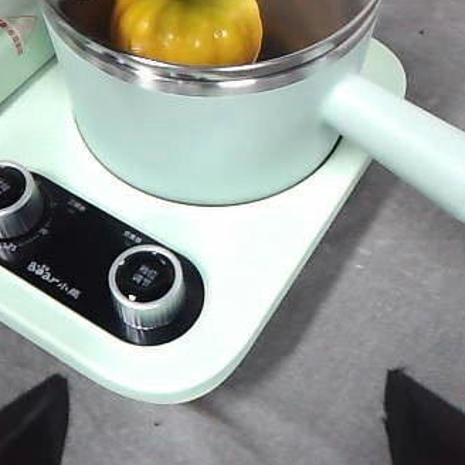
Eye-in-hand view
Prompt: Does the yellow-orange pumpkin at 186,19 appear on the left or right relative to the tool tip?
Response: Left

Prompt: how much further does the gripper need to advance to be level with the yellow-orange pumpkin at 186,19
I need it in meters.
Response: 0.237 m

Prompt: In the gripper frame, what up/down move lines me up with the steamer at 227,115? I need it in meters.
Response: 0.024 m up

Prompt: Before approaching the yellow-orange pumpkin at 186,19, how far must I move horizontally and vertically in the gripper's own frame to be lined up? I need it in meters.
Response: 0.019 m to the left, 0.059 m up

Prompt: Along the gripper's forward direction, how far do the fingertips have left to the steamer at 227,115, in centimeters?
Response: 16.3 cm

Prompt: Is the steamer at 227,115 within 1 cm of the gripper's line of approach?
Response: No

